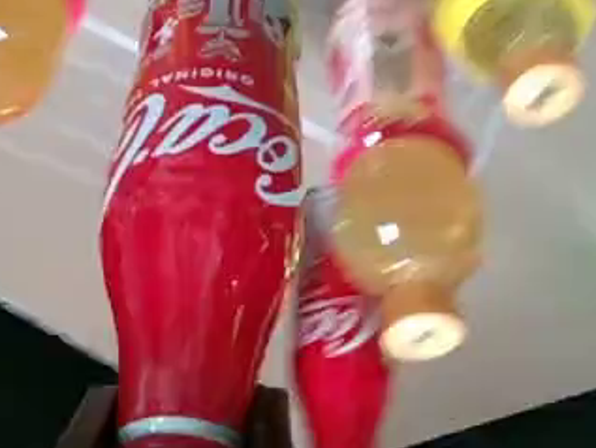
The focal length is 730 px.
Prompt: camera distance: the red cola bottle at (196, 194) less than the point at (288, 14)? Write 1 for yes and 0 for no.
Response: 1

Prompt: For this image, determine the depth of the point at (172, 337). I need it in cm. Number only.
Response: 13.9

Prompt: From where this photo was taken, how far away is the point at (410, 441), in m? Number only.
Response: 0.984

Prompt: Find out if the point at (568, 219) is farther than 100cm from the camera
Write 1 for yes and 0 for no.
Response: 0

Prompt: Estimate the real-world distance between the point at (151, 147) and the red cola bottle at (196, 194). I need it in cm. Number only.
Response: 1.9

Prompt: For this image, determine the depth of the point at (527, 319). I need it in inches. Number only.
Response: 30.7

